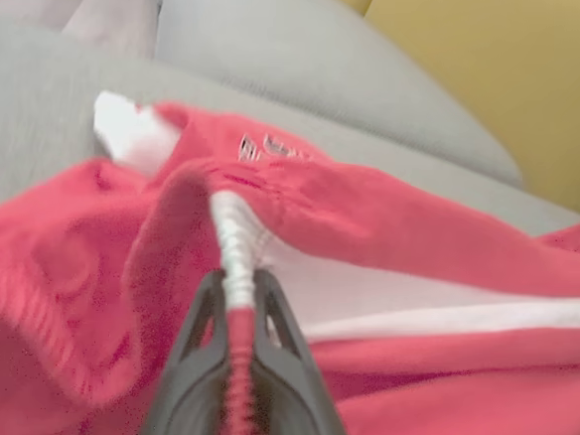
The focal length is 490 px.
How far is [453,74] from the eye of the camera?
114.2 centimetres

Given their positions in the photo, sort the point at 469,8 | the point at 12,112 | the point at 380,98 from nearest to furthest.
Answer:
the point at 12,112, the point at 380,98, the point at 469,8

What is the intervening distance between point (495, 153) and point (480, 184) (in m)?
0.34

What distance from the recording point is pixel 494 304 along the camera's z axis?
0.17m

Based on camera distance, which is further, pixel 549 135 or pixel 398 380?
pixel 549 135

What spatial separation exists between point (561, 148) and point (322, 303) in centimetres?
82.6

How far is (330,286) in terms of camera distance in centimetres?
13.9

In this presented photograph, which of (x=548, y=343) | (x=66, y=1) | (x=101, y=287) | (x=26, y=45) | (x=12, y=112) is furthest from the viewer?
(x=66, y=1)

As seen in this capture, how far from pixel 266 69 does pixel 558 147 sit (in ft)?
1.67

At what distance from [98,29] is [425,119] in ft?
3.94

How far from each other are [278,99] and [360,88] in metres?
0.15

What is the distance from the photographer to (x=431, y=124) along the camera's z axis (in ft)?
2.45

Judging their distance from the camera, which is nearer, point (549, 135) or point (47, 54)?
point (47, 54)

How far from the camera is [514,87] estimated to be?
3.157ft

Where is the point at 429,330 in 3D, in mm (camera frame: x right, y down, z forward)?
(42, 35, 152)

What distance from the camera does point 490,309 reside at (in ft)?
0.55

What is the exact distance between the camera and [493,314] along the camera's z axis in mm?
167

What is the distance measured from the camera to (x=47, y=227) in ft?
0.42

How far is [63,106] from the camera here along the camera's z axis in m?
0.26

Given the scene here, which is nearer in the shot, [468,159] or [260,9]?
[468,159]

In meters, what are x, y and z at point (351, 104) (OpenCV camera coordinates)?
(0.081, -0.150, 0.676)

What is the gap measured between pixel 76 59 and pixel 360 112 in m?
0.43

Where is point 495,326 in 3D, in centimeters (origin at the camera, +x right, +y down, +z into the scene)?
(6.7, 3.6, 16.4)
